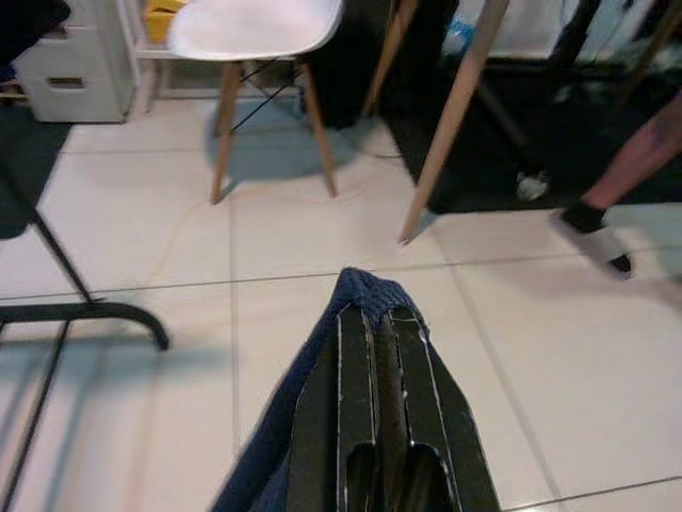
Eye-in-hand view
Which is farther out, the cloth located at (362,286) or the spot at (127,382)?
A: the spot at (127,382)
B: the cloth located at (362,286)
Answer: A
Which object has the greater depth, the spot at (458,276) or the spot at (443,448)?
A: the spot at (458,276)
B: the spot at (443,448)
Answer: A
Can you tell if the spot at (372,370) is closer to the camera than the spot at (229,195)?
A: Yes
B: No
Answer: A
